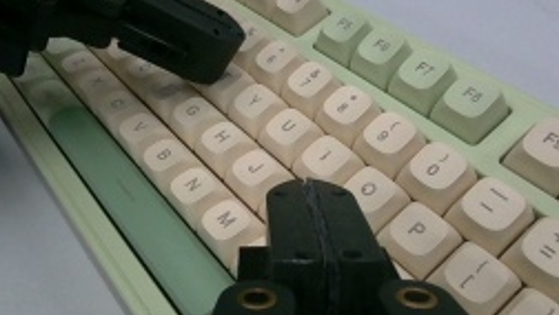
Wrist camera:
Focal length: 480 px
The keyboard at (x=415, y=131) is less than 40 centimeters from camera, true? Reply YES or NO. YES
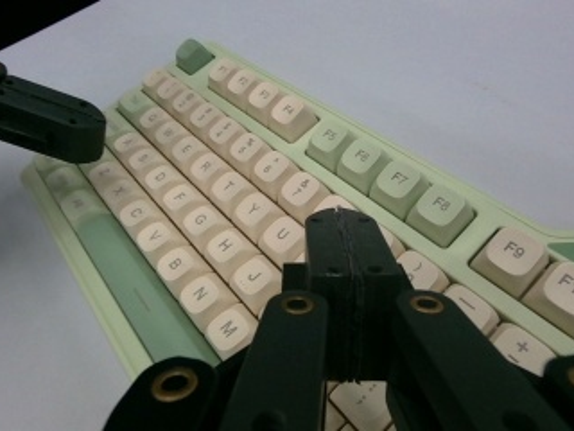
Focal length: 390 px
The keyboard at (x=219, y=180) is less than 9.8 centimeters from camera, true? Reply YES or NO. NO
